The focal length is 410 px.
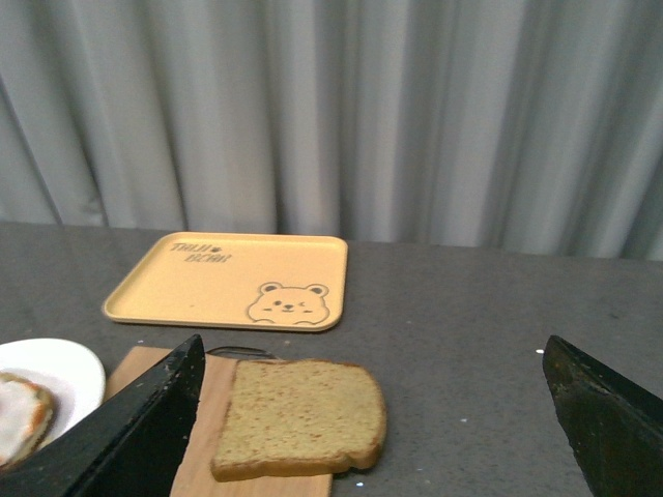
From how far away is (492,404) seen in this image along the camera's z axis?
415 mm

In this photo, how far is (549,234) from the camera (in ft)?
2.226

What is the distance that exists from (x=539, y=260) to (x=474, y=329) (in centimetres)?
23.4

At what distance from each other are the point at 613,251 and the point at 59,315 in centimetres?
84.4

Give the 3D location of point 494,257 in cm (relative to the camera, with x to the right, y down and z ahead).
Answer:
(26.6, 0.6, 67.3)

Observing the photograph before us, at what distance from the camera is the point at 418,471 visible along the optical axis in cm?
35.6

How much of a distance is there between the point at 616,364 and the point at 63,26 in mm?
853

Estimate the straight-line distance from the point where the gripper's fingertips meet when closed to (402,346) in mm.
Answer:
406

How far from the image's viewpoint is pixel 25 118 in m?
0.638

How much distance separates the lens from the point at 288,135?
2.128ft

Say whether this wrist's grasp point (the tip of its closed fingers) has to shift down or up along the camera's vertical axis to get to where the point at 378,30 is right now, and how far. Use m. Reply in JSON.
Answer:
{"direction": "up", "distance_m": 0.333}

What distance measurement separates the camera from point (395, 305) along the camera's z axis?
21.95 inches

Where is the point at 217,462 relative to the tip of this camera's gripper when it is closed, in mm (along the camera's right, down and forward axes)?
(-101, 147, 231)

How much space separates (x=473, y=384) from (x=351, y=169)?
0.398 meters

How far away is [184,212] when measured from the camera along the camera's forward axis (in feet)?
2.448

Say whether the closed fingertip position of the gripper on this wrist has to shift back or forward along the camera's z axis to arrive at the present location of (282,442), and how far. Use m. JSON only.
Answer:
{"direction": "forward", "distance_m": 0.247}

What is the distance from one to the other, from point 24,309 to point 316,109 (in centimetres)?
49.3

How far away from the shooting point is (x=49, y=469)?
2.37 inches

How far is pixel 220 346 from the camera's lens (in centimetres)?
48.8

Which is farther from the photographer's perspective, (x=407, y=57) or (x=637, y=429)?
(x=407, y=57)

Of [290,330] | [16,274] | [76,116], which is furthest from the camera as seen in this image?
[76,116]

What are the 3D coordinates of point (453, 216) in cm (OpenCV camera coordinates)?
(20.4, -6.2, 69.5)

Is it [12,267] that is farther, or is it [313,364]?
[12,267]

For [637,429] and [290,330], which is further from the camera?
[290,330]

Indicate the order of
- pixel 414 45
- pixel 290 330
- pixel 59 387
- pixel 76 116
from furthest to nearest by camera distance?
pixel 76 116, pixel 414 45, pixel 290 330, pixel 59 387

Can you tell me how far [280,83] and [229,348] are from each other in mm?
392

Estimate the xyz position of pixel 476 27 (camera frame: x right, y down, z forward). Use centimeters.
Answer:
(19.6, -30.8, 55.6)
